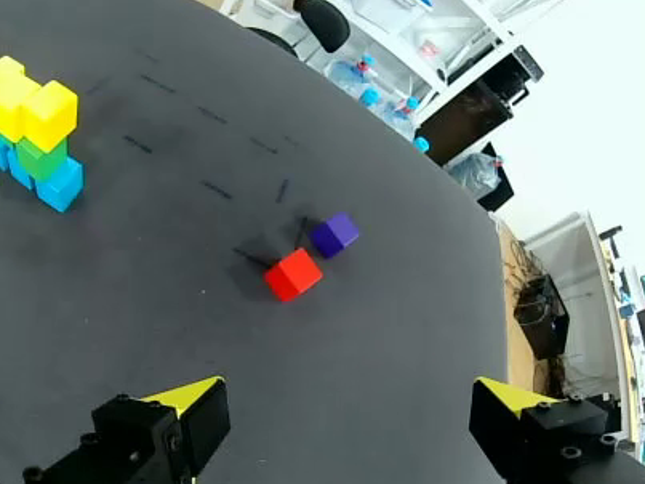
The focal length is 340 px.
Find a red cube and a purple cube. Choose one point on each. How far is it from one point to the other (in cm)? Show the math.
Red cube: pixel (296, 271), depth: about 26.7 cm
Purple cube: pixel (336, 234), depth: about 31.2 cm
Gap in the image plane: about 4.4 cm
Depth gap = 31.2 - 26.7 = 4.5 cm
Straight-line distance = sqrt(gap in the image plane^2 + depth gap^2) = sqrt(4.4^2 + 4.5^2) = 6.3 cm
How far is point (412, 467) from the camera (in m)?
0.294
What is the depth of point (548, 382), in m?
2.167
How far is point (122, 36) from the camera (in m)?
0.257
